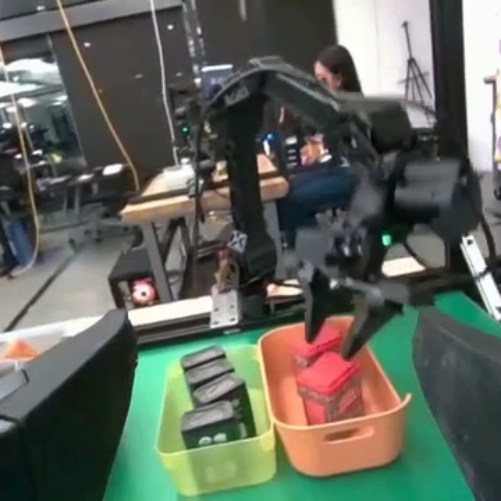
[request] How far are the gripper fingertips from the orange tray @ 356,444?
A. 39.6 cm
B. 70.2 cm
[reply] A
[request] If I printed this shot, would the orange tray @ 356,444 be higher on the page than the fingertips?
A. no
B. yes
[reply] A
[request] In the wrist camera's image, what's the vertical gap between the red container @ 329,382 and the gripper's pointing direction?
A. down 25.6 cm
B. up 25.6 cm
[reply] A
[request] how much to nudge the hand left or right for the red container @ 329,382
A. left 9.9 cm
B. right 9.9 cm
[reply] B
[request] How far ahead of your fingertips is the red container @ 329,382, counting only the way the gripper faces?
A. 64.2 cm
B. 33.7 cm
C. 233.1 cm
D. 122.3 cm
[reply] B
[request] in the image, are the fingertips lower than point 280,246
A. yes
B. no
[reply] A
